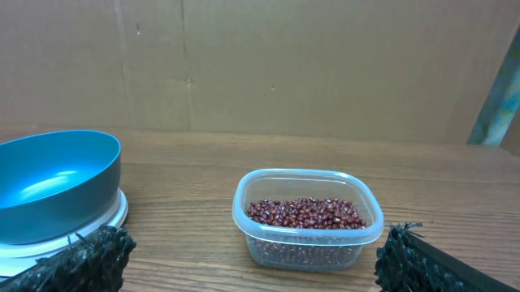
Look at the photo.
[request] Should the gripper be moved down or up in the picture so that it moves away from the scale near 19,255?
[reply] up
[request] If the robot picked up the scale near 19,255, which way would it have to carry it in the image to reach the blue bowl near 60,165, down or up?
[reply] up
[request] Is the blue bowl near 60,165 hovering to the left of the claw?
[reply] yep
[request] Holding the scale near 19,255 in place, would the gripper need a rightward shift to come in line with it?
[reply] nope
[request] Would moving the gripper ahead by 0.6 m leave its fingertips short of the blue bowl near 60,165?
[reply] nope
